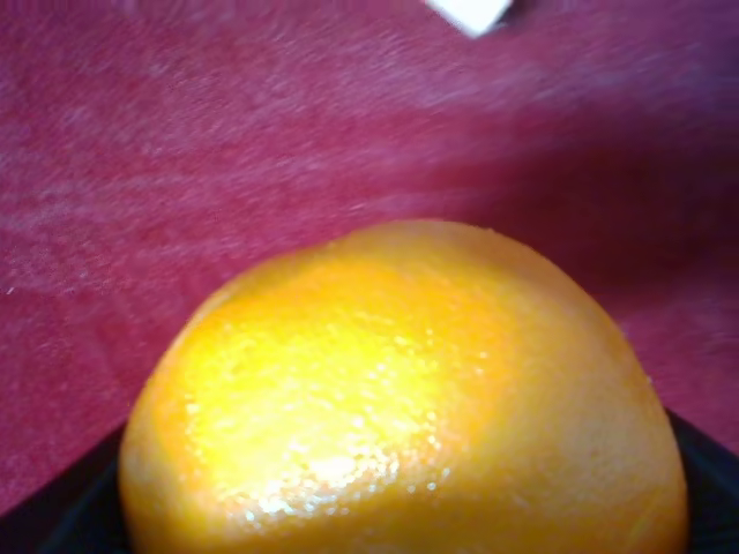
### What's the depth of the spot at (170, 46) in this frame?
Approximately 23 cm.

### Which of these two is further from the camera: the spot at (306, 477), the spot at (634, 227)?
The spot at (634, 227) is further away.

### From where this photo was taken, how far away is the spot at (681, 259)?
Around 24 cm.

### Is the spot at (379, 158) nearer to the camera than the spot at (171, 529), or the other way round?
The spot at (171, 529) is nearer.

### From this vantage point, how far off is the spot at (288, 119)?
Approximately 24 cm.

